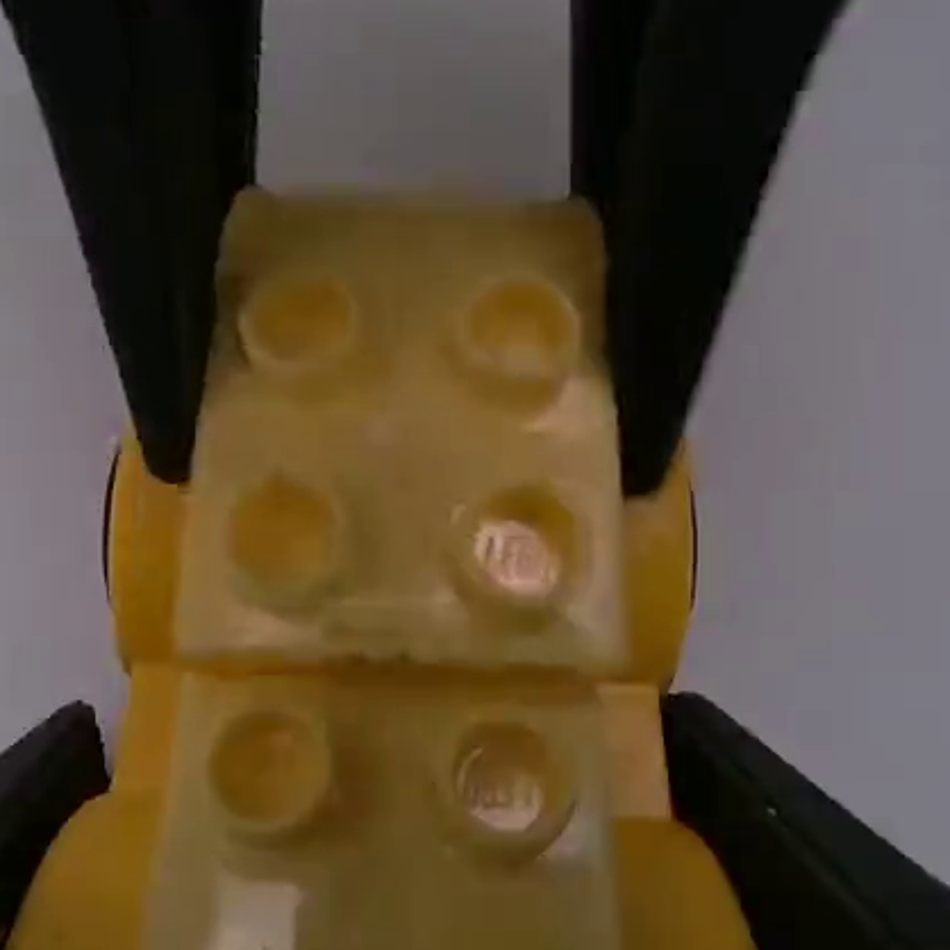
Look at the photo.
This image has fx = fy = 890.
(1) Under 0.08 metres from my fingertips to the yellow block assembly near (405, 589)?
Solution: Yes
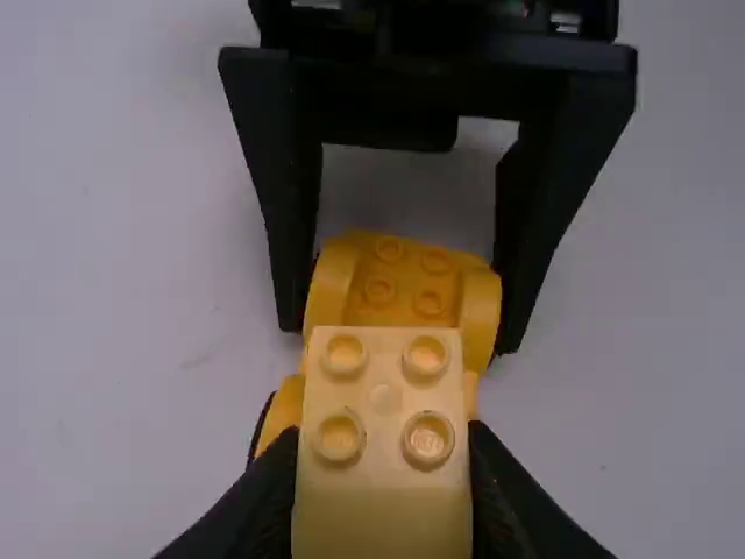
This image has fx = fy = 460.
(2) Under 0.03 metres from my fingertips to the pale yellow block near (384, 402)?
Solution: Yes
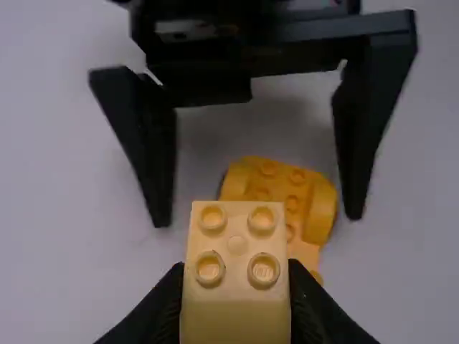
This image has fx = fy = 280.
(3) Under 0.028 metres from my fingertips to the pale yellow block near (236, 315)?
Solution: Yes
